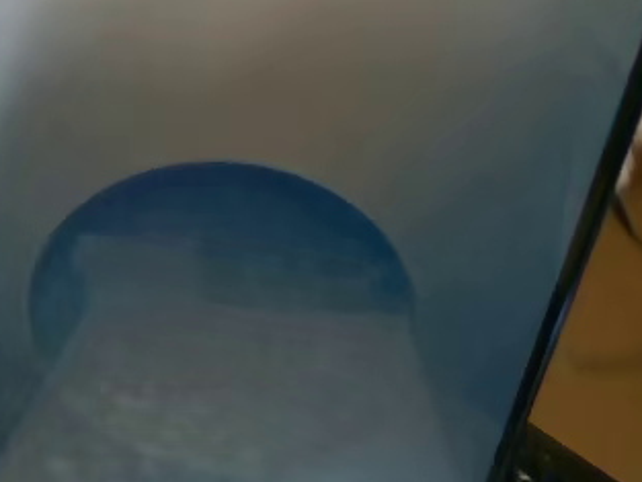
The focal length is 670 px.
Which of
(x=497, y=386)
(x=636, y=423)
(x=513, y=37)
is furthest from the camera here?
(x=636, y=423)

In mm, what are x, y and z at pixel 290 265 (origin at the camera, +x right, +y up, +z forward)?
(-4, -3, 72)

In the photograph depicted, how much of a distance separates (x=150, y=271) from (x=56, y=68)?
0.024m

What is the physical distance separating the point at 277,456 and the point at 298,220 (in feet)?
0.113

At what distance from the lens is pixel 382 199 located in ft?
0.223

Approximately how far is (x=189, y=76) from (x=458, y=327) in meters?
0.040

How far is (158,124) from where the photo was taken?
0.062 m

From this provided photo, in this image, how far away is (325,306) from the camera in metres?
0.074

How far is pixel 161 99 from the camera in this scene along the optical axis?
2.38 inches

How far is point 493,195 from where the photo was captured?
0.069 meters

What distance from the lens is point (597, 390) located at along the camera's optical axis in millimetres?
819

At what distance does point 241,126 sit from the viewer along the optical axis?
0.205ft

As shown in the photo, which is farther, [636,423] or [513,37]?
[636,423]

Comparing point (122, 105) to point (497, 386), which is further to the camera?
point (497, 386)

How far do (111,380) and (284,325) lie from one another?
0.89 inches

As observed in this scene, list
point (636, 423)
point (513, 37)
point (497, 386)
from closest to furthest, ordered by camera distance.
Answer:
point (513, 37)
point (497, 386)
point (636, 423)

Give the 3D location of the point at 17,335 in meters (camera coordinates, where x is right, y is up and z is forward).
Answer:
(-0.035, -0.011, 0.074)

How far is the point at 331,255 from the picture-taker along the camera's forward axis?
71mm

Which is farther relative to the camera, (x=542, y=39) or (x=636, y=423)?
(x=636, y=423)

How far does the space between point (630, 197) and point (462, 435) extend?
0.839 m

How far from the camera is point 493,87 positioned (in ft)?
0.207

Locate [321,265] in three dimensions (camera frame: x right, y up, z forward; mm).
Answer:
(0, -3, 72)
